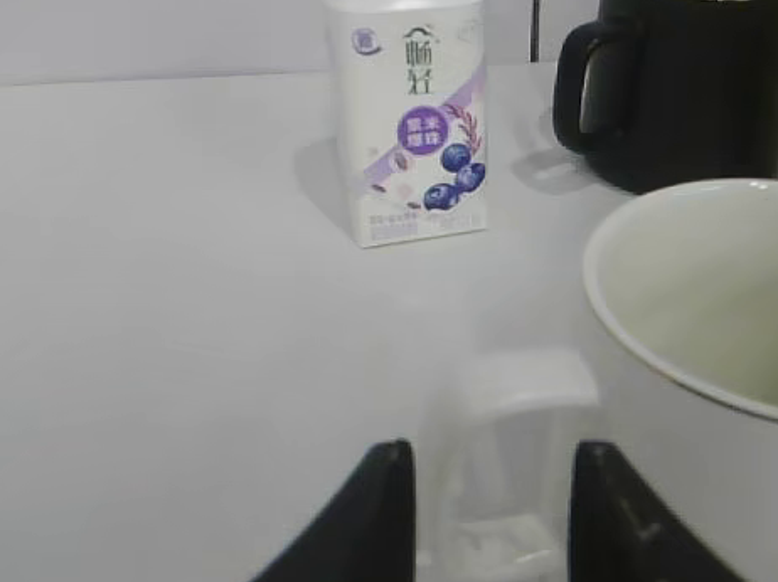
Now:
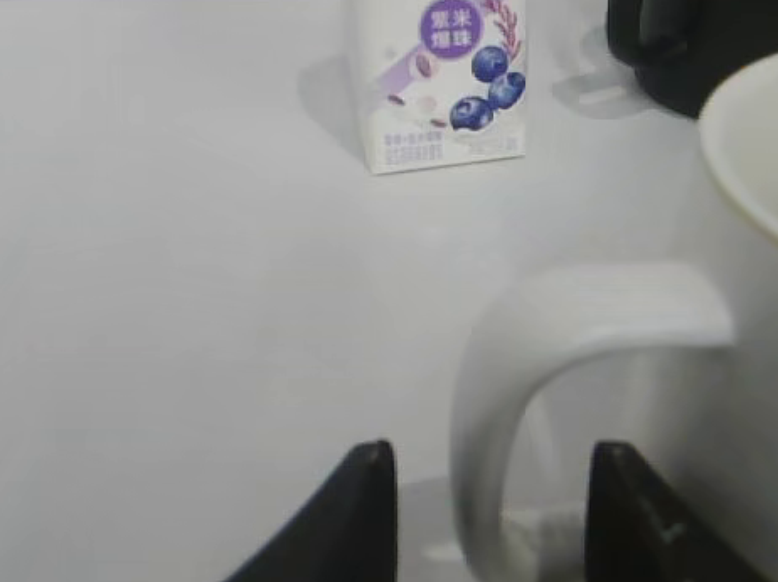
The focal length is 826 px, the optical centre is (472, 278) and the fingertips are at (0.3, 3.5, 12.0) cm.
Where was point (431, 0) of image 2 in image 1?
[407, 110]
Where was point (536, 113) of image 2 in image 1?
[496, 192]
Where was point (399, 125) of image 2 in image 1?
[382, 208]
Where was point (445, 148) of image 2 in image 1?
[420, 225]
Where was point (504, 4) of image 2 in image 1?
[466, 111]
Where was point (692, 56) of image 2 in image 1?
[627, 141]
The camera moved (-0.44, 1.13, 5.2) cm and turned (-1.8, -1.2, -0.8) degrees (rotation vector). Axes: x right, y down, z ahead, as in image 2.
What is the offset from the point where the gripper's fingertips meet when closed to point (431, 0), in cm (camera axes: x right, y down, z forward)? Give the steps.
In image 1: (407, 110)
Lens distortion: small
With the camera's turn undone = (407, 110) rotated by (1.8, 1.2, 0.8) degrees = (427, 82)
Parallax in y = 82 − 0 = 82 px
Pixels from centre = 82 − 278 = -196 px
Depth = (focal length × move down − pixels from centre × move ahead) / parallax = (826 × 1.13 − (-196) × 5.2) / 82 = (933.38 − (-1019.2)) / 82 = 1952.58 / 82 = 23.8 cm
Right of the camera = (x − centre x) × depth / focal length = (431 − 472) × 23.8 / 826 = -1.2 cm
Down from the camera = (y − centre y) × depth / focal length = (0 − 278) × 23.8 / 826 = -8.0 cm
Offset = (right, down, depth) − fingertips = (-1.2, -8.0, 23.8) − (0.3, 3.5, 12.0) = (-1.5, -11.5, 11.8) cm
Between the fingers? no
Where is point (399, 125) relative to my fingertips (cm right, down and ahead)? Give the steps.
In image 1: (382, 208)
Lens distortion: small
With the camera's turn undone = (382, 208) rotated by (1.8, 1.2, 0.8) degrees = (400, 181)
Parallax in y = 181 − 125 = 56 px
Pixels from centre = 181 − 278 = -97 px
Depth = (focal length × move down − pixels from centre × move ahead) / parallax = (826 × 1.13 − (-97) × 5.2) / 56 = (933.38 − (-504.4)) / 56 = 1437.78 / 56 = 25.7 cm
Right of the camera = (x − centre x) × depth / focal length = (399 − 472) × 25.7 / 826 = -2.3 cm
Down from the camera = (y − centre y) × depth / focal length = (125 − 278) × 25.7 / 826 = -4.8 cm
Offset = (right, down, depth) − fingertips = (-2.3, -4.8, 25.7) − (0.3, 3.5, 12.0) = (-2.6, -8.3, 13.7) cm
Between the fingers? no
